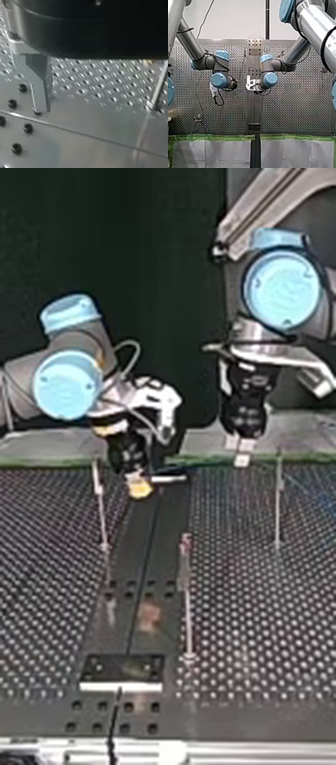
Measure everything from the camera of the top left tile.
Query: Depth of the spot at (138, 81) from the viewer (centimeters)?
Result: Approximately 47.2cm.
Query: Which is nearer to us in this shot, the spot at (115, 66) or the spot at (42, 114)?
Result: Closer: the spot at (42, 114)
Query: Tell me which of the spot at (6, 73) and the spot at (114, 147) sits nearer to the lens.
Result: the spot at (114, 147)
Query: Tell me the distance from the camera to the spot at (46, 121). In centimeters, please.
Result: It's roughly 39.1cm from the lens.
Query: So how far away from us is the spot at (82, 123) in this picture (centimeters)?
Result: It's 39.5cm away.
